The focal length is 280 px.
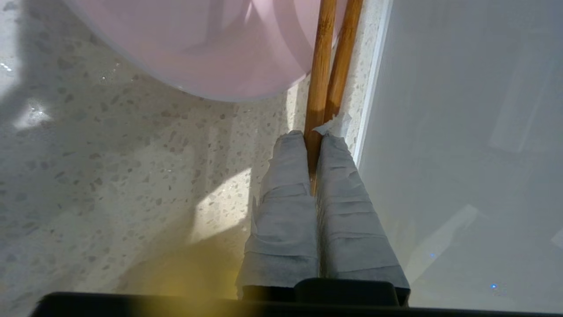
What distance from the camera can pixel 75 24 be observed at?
0.324 feet

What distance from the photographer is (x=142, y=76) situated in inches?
4.67

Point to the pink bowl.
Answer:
(198,44)

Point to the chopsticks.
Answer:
[327, 66]
